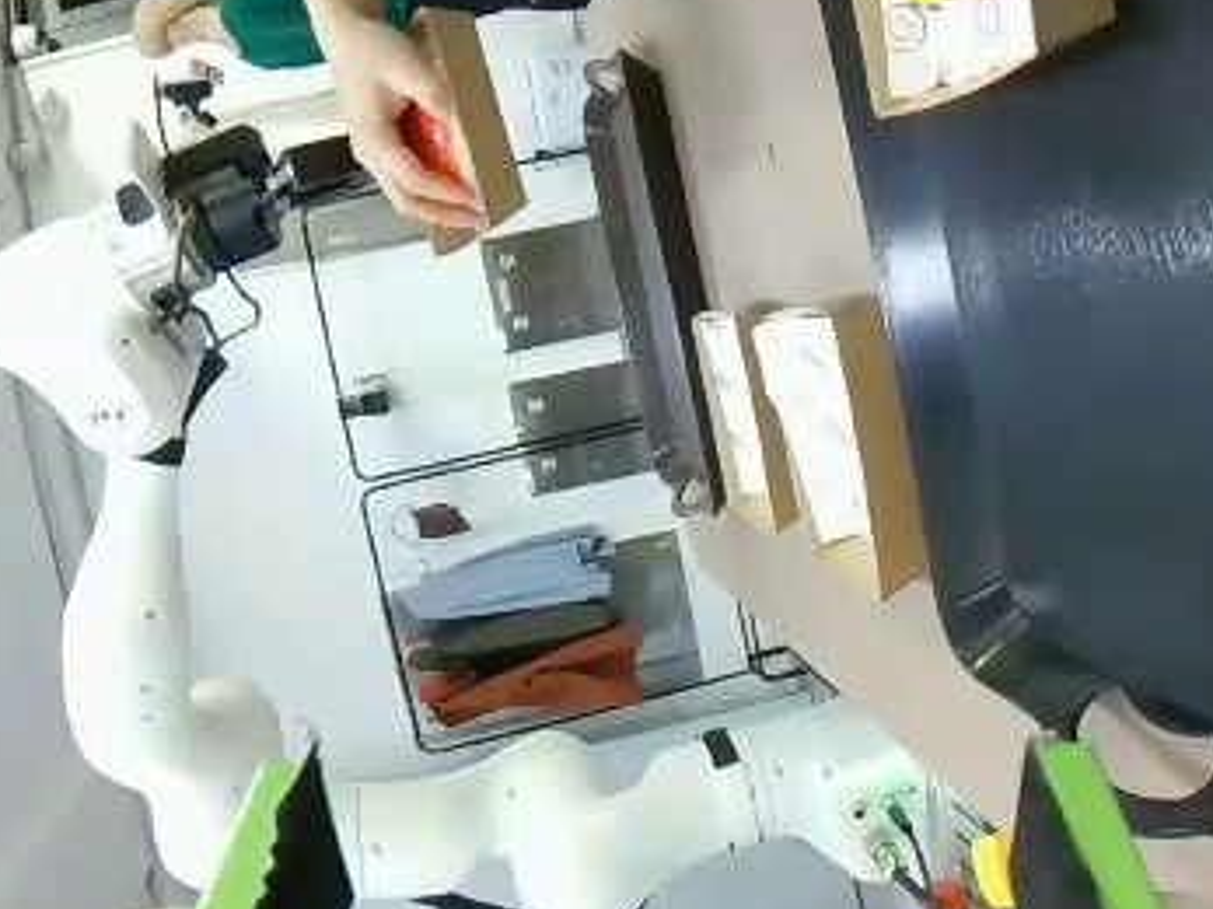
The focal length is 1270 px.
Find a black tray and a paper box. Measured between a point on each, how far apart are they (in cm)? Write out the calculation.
Black tray: at (1137, 288), depth ≈ 36.4 cm
Paper box: at (826, 358), depth ≈ 63.4 cm
Offset in the image plane ≈ 5.9 cm
Depth offset = 63.4 − 36.4 = 27.0 cm
Total distance = √(offset in the image plane² + depth offset²) = √(5.9² + 27.0²) = 27.6 cm
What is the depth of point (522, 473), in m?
4.581
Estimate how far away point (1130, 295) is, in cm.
37.0
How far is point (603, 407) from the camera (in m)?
4.645
